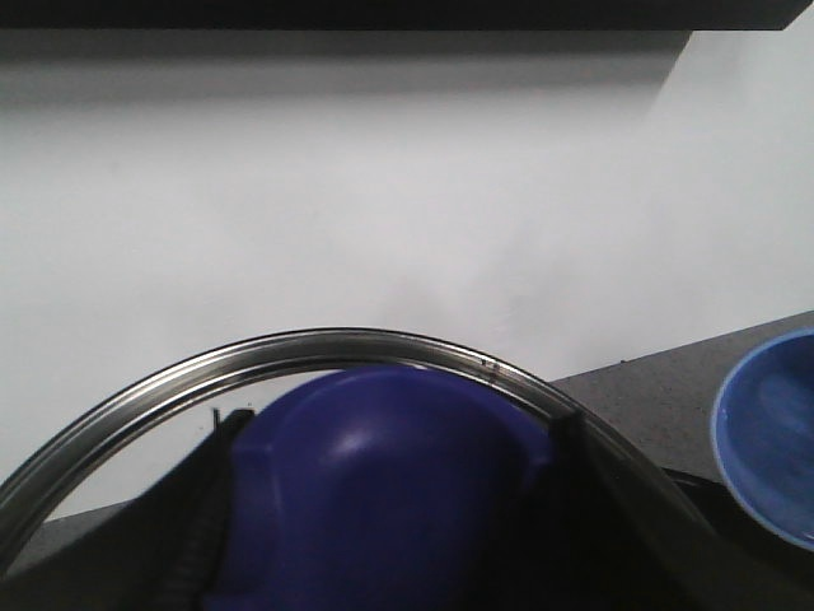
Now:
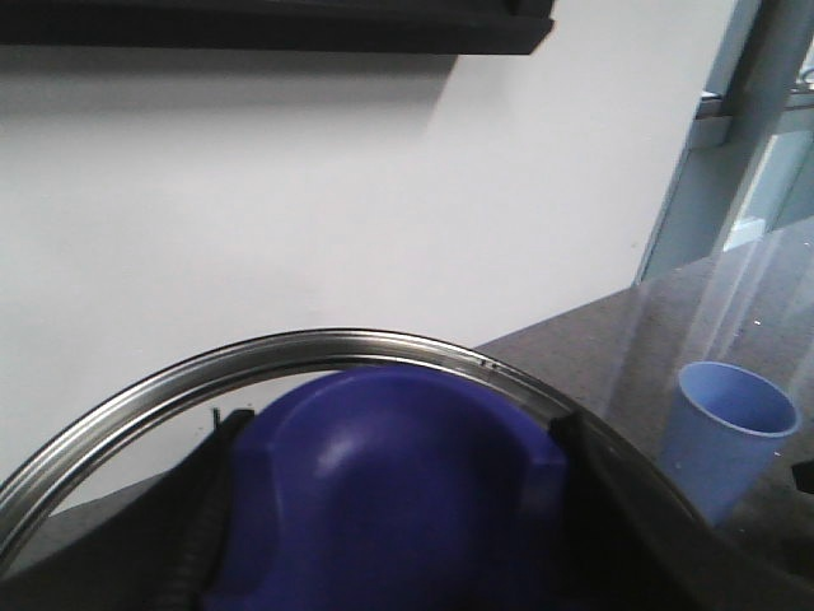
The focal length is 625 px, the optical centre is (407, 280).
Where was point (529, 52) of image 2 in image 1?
[782, 27]
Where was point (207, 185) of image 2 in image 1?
[432, 167]
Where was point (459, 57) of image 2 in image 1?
[693, 34]
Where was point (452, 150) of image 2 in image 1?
[673, 136]
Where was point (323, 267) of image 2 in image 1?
[528, 253]
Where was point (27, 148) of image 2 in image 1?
[289, 129]
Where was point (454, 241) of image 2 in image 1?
[665, 233]
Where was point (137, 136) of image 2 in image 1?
[377, 120]
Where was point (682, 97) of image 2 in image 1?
out of view
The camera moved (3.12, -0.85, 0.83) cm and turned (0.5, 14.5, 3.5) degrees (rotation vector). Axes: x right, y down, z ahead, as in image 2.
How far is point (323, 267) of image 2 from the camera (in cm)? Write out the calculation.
In image 1: (528, 253)
Lens distortion: small
Corrected for the turn = (528, 253) rotated by (-0.5, -14.5, -3.5) degrees = (367, 256)
Disparity in x = 367 - 323 = 44 px
Pixels from centre = 367 - 407 = -40 px
Depth = (focal length · move right - pixels from centre · move ahead) / disparity = (625 · 3.12 - (-40) · 0.83) / 44 = (1950 - (-33.2)) / 44 = 1983.2 / 44 = 45.1 cm
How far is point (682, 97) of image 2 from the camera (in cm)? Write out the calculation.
In image 1: out of view, so can't triangulate
Depth by eye ≈ 66.3 cm
